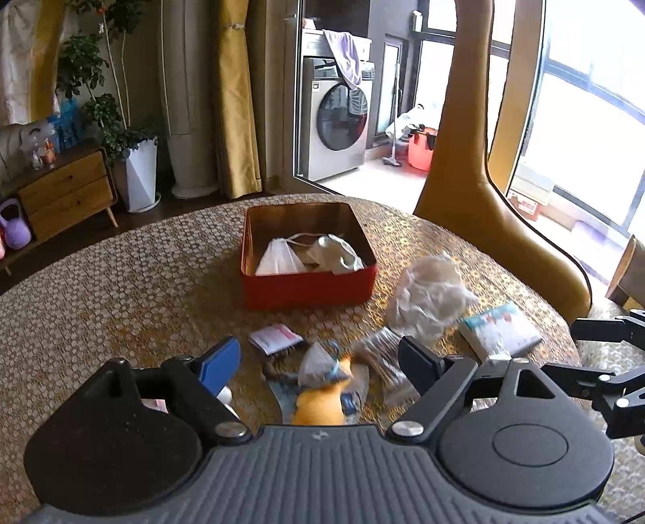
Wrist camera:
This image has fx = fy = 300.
How far back from the lens is the red tin box at <308, 285> (inches)? About 15.0 inches.
i need the depth for the small pink sachet at <275, 337>
I need it in inches. About 13.7 inches.
Based on this photo, what's the distance between the tissue pack at <499, 329> and the red tin box at <308, 285> (inches)? About 10.6 inches.
From this vantage point, how far off is the patterned tablecloth at <121, 274> (inches)? About 17.3 inches.
For the log: distance between the orange-yellow plush toy at <320, 397> and the small pink sachet at <275, 337> (inches)? About 4.0 inches.
